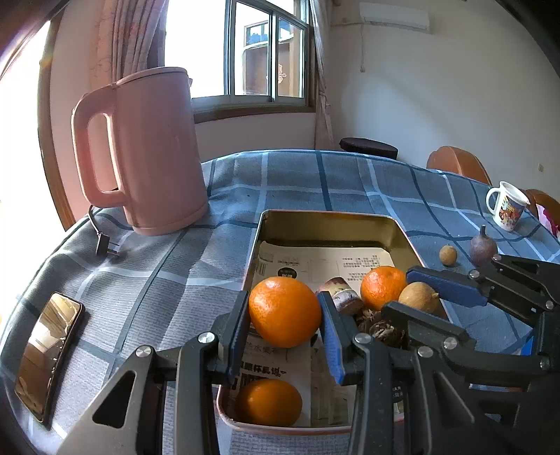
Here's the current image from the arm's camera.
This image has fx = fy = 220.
Operator: Measured from the camera, what are the coordinates of the pink electric kettle along x right, y down, z forward? Please use centimeters.
Robot: (-16.1, -15.9, 18.2)
